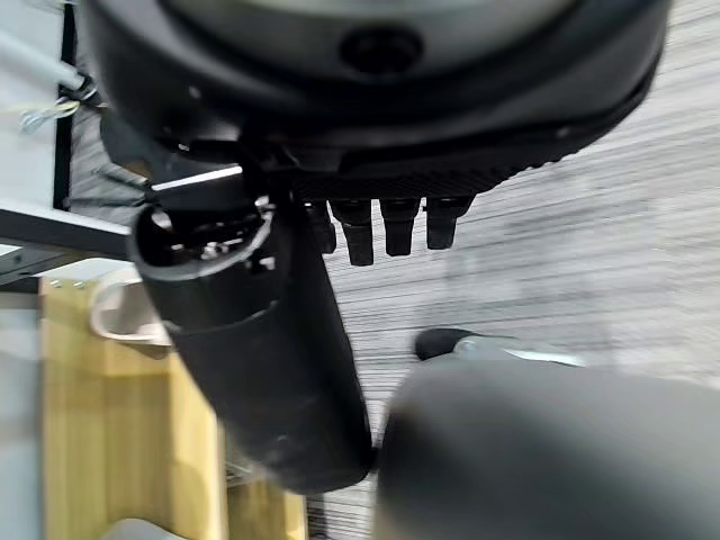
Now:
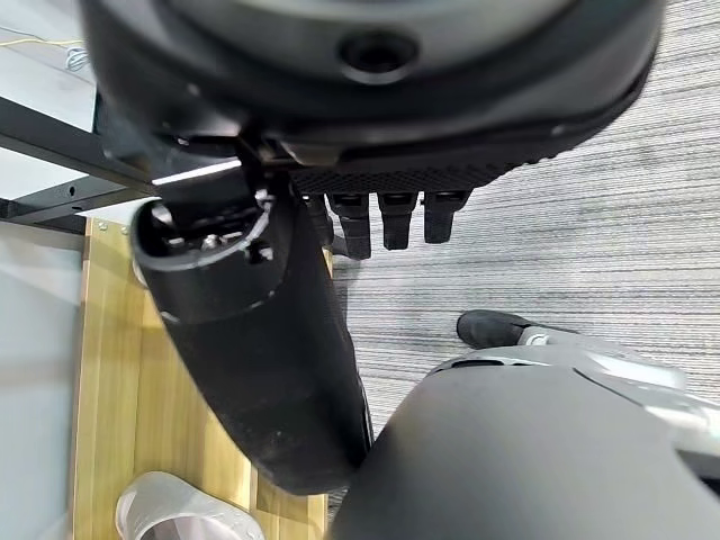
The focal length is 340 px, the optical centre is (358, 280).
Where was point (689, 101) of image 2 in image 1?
hidden
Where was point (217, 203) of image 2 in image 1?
on the gripper
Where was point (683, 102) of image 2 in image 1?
hidden
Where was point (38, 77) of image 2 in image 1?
out of view
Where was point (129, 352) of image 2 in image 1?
[93, 402]
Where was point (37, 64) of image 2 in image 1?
out of view
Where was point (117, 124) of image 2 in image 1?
on the gripper
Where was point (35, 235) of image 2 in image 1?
out of view
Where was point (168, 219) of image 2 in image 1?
on the gripper
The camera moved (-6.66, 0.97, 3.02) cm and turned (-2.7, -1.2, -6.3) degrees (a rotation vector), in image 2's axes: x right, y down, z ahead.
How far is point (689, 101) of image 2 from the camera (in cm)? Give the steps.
In image 1: hidden, so can't triangulate
Estimated depth ≈ 50.3 cm
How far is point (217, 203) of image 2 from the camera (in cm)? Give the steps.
In image 1: it moves with the camera, so can't triangulate
Estimated depth ≈ 5.8 cm
